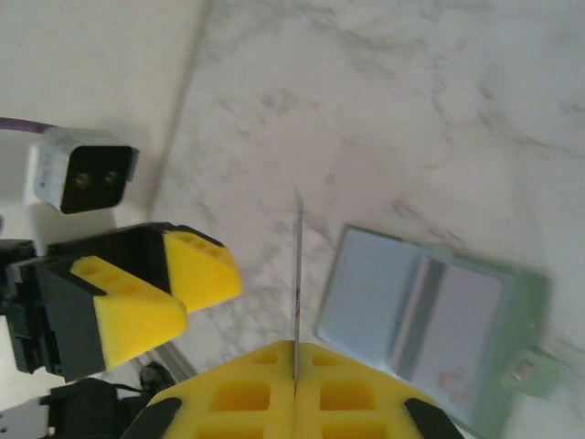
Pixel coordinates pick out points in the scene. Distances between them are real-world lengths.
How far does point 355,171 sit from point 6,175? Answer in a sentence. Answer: The real-world distance between point 6,175 and point 355,171 is approximately 58.6 centimeters.
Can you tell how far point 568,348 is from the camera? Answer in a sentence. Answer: The estimated depth of point 568,348 from the camera is 19.2 centimeters.
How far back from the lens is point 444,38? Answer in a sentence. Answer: The distance from the camera to point 444,38 is 29.0 centimeters.
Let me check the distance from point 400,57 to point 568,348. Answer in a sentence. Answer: Between point 400,57 and point 568,348, the distance is 25.6 centimeters.
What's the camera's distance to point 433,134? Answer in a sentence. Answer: The camera is separated from point 433,134 by 28.0 centimeters.
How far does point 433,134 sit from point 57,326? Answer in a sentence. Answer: distance from point 57,326 to point 433,134 is roughly 27.5 centimeters
